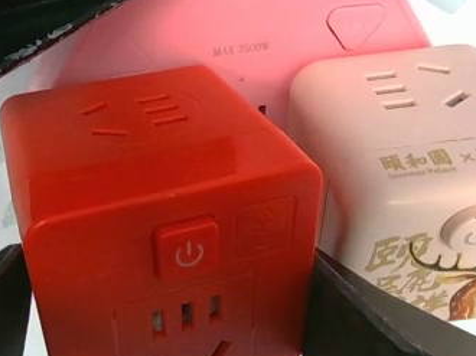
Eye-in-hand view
- If the frame were rotated by two half-turns, where would the plug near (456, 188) sit relative to the larger bright red socket cube near (168, 206), left or right?
- Right.
- Turn the picture a quarter turn counterclockwise: would the larger bright red socket cube near (168, 206) be above or below the plug?
- Below.
